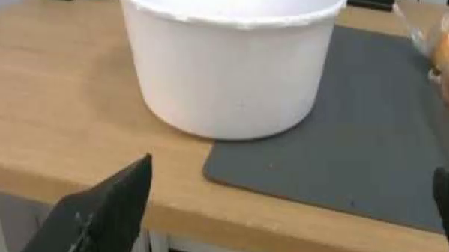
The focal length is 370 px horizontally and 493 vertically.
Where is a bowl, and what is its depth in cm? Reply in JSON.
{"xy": [233, 57], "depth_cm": 30.2}
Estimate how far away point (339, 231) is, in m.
0.28
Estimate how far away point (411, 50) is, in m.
0.56
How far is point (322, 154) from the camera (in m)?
0.34
